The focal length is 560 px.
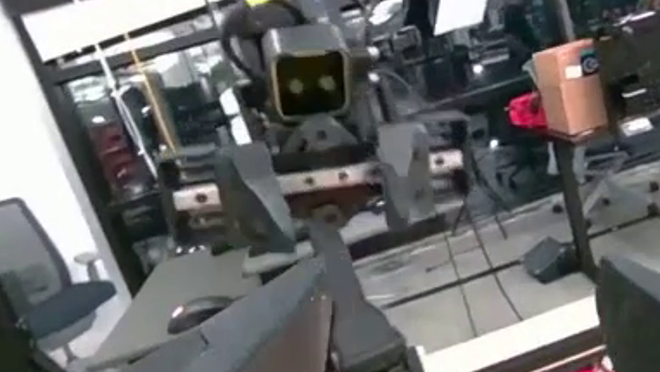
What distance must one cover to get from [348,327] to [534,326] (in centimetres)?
34.5

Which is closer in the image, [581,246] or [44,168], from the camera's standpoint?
[581,246]

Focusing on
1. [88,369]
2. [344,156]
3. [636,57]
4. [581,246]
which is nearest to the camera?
[344,156]

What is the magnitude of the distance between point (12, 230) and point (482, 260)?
2619 mm

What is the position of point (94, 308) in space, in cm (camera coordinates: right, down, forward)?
(-121.2, 64.2, 315.2)

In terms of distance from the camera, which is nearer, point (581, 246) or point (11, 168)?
point (581, 246)

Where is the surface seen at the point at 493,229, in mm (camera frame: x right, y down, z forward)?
(1084, 286, 3596)

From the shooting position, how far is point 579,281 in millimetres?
2583

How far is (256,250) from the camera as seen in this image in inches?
12.43

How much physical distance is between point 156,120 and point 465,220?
2110mm

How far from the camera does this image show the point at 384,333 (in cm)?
65.4

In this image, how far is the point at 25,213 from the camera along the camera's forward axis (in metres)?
3.412

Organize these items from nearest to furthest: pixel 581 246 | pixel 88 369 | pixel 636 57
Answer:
pixel 88 369 → pixel 636 57 → pixel 581 246

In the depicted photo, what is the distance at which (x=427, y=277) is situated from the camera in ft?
10.566

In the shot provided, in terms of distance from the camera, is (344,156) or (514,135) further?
(514,135)

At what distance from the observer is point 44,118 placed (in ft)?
11.718

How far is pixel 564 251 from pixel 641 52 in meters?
1.107

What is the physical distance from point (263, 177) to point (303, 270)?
0.211 metres

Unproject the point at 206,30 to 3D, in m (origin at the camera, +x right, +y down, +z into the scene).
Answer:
(-0.737, -0.954, 3.580)

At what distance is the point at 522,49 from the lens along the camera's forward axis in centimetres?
354.7

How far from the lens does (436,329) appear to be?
2.630 metres

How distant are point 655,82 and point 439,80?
1.622 m

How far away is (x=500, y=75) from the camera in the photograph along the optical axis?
3.573 metres
